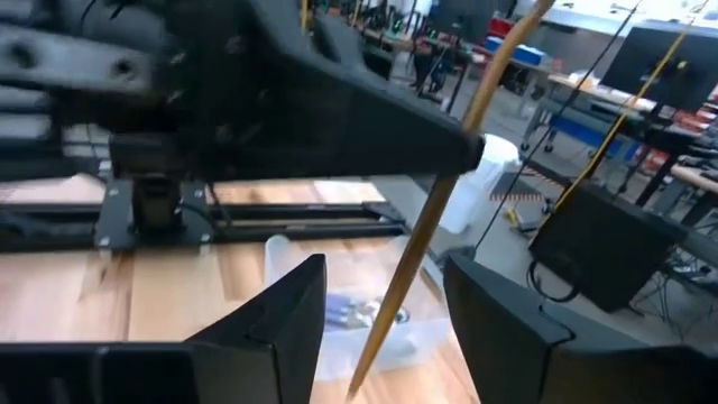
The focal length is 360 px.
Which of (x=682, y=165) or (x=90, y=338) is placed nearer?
(x=90, y=338)

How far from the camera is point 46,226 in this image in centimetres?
40.2

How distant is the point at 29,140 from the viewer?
3.61 inches

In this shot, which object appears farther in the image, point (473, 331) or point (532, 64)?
point (532, 64)

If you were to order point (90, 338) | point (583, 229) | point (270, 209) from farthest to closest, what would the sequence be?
1. point (583, 229)
2. point (270, 209)
3. point (90, 338)

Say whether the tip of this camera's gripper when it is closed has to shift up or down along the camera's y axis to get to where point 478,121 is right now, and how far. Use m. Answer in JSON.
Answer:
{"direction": "up", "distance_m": 0.042}

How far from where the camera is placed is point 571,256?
2080 millimetres

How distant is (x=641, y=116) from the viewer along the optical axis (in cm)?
236.4

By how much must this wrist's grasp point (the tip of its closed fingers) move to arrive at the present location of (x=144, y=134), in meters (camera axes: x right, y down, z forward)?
(-0.076, -0.040, 0.004)

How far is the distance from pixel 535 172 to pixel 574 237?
1984 millimetres

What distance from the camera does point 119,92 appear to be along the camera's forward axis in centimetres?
9.9

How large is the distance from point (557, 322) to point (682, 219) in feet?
10.007

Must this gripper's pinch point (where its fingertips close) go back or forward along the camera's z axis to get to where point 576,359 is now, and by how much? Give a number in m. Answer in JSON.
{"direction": "back", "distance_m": 0.054}

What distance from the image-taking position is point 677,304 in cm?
229.3

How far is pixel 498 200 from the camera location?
118.71 inches

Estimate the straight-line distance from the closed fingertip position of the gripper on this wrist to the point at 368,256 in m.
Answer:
0.443

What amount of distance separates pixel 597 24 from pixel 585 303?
12.781 feet

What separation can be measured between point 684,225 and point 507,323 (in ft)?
9.742

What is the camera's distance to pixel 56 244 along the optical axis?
15.78 inches

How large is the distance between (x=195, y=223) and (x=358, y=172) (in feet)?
1.350

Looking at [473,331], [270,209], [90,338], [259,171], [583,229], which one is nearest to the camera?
[473,331]

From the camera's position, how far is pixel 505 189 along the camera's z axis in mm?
3270

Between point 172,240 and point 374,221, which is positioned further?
point 374,221

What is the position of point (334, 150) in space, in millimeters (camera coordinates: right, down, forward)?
(-7, -16, 111)

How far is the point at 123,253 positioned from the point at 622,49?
3.180 meters

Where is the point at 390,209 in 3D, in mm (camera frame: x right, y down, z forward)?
(61, 10, 647)

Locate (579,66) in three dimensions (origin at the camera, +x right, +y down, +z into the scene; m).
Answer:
(2.828, -1.737, 4.597)
